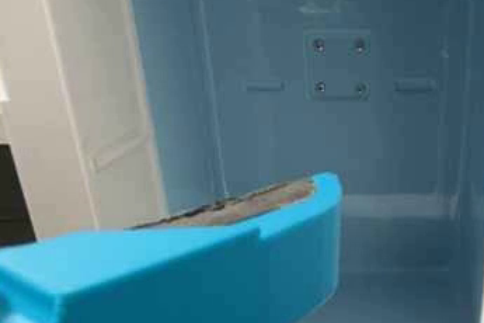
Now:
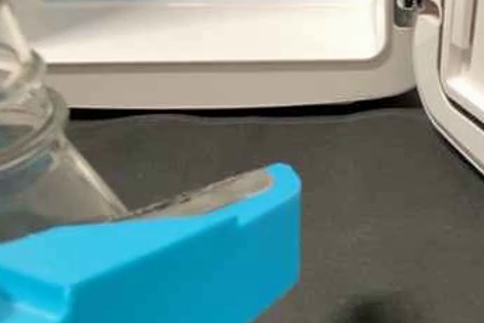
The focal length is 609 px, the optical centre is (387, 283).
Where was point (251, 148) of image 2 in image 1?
out of view
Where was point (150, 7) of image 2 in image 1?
out of view
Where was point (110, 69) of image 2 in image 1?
out of view
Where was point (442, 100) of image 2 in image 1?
out of view
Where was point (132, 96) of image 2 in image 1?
out of view
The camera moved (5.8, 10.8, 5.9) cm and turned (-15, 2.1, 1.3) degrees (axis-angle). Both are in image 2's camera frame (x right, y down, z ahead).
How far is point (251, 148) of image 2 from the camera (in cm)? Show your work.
Match in image 1: out of view, so can't triangulate
Depth ≈ 30.9 cm
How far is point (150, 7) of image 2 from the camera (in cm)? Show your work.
Match in image 1: out of view, so can't triangulate
Depth ≈ 36.8 cm
